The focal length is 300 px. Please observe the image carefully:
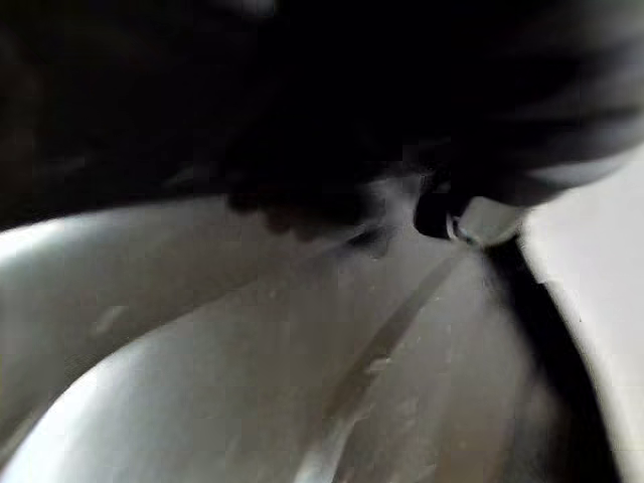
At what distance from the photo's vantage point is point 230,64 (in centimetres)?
8.1

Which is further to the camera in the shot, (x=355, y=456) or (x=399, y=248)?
(x=399, y=248)

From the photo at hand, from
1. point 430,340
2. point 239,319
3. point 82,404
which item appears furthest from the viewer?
point 430,340

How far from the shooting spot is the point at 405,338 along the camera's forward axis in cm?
11.6

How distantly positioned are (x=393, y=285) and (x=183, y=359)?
8.1 cm

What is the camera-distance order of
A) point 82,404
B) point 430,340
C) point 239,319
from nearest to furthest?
point 82,404
point 239,319
point 430,340

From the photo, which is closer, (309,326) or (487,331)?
(309,326)

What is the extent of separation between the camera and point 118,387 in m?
0.065

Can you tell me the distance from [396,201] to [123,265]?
104 mm

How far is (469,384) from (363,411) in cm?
6.0

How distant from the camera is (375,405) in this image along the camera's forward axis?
9.6 cm

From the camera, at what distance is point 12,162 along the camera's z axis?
0.065 meters

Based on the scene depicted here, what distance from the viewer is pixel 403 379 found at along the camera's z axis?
0.107 metres

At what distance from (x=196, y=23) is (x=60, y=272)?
67mm

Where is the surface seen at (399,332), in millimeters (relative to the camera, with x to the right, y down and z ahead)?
(27, 32, 116)

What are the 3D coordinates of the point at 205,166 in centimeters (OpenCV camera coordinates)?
(-3.8, -2.5, 9.1)

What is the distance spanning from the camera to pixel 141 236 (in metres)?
0.080

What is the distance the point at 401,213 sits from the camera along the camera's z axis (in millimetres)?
139

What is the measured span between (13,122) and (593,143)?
4.94 inches

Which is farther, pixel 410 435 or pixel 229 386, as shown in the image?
pixel 410 435

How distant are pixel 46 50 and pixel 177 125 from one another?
0.029 meters

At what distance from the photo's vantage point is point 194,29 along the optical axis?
7.4cm

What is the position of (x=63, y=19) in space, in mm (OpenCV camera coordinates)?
(-57, -49, 63)
